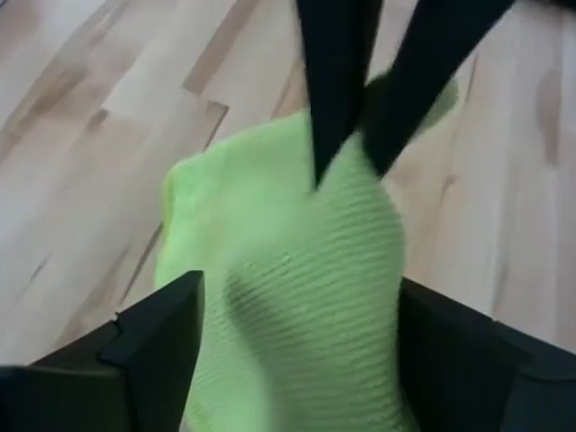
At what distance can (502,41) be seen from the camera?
0.391 meters

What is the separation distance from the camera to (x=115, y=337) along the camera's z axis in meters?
0.064

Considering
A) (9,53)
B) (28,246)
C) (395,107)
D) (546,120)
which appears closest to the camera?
(395,107)

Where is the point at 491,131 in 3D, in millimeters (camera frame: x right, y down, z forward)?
(168, -70, 336)

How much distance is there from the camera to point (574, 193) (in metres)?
0.322

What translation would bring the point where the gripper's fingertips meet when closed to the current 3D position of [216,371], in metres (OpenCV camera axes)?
(-0.025, 0.031, 0.016)

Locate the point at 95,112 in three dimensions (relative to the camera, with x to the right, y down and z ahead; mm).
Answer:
(-143, -77, 277)

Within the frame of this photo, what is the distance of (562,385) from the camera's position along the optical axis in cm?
5.2

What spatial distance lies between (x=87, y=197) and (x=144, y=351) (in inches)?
8.59

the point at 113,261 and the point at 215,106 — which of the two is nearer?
the point at 113,261

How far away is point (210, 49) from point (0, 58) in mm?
163

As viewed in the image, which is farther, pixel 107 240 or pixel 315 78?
pixel 107 240

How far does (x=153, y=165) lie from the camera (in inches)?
10.50

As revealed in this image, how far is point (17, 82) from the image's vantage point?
0.904ft

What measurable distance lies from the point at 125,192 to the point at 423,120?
8.65 inches

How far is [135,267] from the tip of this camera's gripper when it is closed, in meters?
0.158

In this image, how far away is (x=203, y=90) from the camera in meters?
0.302

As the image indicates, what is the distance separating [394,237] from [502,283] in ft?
0.744

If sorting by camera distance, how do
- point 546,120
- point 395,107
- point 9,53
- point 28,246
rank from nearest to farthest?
1. point 395,107
2. point 28,246
3. point 9,53
4. point 546,120

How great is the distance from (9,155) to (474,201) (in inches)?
13.22

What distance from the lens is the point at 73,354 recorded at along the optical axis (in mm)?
58

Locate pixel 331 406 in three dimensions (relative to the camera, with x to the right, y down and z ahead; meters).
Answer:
(0.010, 0.044, 0.090)

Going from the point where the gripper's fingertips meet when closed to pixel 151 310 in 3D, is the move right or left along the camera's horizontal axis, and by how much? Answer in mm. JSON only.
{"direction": "left", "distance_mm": 29}

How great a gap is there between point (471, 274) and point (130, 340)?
26.0cm

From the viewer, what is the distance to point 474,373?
6.8 cm

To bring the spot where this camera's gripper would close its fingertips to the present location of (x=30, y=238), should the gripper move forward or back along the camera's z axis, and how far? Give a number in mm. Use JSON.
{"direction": "forward", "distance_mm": 119}

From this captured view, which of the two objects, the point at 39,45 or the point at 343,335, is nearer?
the point at 343,335
